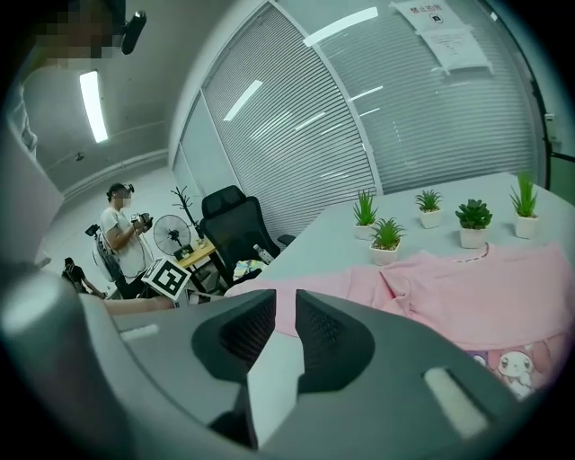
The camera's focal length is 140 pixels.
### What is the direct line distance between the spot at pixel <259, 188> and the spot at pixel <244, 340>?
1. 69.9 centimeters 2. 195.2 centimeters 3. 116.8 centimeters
3

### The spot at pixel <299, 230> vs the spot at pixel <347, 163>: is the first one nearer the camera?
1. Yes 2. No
2

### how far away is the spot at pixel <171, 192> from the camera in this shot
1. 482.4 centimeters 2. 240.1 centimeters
2

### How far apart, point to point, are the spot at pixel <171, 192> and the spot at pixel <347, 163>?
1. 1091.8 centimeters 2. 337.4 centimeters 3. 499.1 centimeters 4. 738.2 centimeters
2

